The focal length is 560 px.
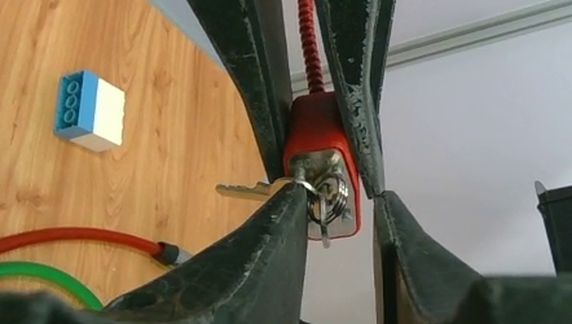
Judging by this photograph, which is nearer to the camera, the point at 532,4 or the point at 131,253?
the point at 131,253

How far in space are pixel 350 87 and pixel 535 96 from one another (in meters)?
0.770

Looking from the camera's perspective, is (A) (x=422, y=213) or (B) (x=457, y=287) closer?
(B) (x=457, y=287)

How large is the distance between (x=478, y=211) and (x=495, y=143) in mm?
112

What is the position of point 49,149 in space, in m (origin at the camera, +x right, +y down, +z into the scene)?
(-0.223, -0.013, 0.564)

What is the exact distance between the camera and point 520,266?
72.9 centimetres

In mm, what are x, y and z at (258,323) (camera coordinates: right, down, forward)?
(-4, 26, 91)

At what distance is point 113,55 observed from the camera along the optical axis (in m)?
0.674

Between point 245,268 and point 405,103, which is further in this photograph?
point 405,103

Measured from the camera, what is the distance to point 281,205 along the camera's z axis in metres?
0.129

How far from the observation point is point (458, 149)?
836mm

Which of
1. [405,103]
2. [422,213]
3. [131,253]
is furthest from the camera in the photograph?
[405,103]

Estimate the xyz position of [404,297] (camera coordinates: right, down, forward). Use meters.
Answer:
(0.017, 0.019, 0.077)

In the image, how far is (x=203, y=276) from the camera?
8.9cm

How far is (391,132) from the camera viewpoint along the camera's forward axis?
2.963 feet

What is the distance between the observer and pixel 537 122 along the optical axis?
79.5 centimetres

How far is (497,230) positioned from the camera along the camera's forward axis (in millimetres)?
762

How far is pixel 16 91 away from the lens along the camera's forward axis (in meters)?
0.544

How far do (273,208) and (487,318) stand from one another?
3.61 inches

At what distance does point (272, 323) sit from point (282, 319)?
0.016m

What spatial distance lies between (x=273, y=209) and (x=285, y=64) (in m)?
0.059

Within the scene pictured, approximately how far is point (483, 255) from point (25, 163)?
572 mm

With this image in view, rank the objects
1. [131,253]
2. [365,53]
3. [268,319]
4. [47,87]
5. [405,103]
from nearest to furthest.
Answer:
[268,319], [365,53], [47,87], [131,253], [405,103]
